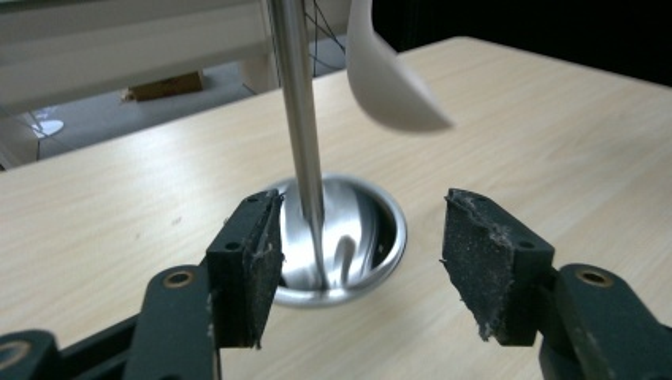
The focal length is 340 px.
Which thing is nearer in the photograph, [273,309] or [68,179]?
[273,309]

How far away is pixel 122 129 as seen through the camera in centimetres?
157.7

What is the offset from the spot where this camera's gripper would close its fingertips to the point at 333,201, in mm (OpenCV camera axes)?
(-11, 4, 176)

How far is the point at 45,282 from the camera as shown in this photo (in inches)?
9.24

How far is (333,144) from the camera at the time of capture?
373 mm

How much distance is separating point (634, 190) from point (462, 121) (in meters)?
0.176

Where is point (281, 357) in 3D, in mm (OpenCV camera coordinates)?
(-29, 93, 189)

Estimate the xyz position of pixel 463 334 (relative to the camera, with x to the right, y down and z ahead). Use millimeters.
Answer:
(75, 84, 197)

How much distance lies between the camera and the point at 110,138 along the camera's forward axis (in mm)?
1511

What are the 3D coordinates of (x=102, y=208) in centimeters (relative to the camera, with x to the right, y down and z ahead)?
(-20.4, 1.7, 29.9)

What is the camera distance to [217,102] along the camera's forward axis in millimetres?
1782

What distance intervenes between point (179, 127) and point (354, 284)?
31.3cm

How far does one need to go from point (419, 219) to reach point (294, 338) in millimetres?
136

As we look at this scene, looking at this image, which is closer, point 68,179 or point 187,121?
point 68,179

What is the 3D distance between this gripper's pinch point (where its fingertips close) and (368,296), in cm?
12.5

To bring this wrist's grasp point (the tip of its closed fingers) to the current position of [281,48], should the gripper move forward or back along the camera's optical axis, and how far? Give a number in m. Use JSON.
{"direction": "forward", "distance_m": 0.074}

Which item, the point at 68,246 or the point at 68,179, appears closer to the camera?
the point at 68,246

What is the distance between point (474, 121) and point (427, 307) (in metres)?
0.269

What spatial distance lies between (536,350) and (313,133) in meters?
0.181

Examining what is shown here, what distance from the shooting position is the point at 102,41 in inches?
45.53

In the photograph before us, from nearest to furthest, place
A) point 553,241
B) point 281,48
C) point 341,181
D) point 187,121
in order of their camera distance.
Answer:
point 281,48 < point 553,241 < point 341,181 < point 187,121

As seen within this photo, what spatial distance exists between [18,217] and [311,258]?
26.1cm

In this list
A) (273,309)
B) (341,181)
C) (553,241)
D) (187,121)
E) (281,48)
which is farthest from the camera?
(187,121)

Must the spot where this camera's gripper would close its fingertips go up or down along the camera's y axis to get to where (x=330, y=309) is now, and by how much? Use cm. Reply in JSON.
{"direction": "down", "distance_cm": 6.8}

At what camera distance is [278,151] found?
0.367 meters

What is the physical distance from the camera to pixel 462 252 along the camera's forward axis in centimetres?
9.3

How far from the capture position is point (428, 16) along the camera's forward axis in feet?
4.137
